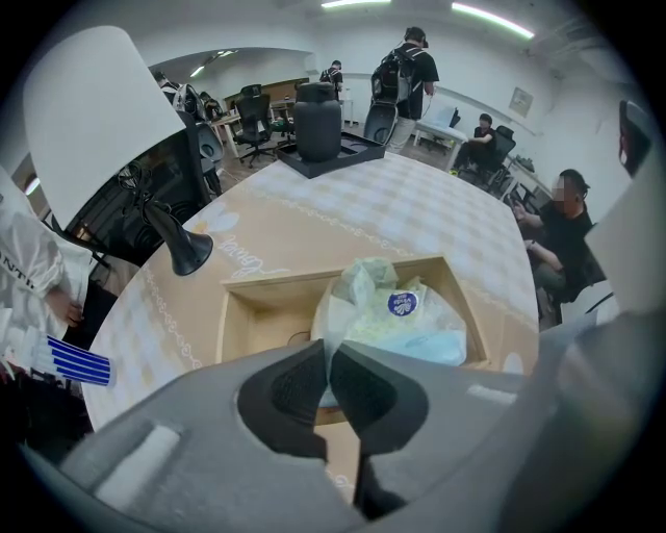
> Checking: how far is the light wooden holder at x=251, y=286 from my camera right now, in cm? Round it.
14
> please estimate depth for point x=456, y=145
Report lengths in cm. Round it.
113
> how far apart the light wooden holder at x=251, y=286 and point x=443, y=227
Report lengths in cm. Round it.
36
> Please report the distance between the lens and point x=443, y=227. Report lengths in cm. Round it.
29
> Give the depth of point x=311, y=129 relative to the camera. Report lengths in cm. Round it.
34
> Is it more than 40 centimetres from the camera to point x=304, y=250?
No
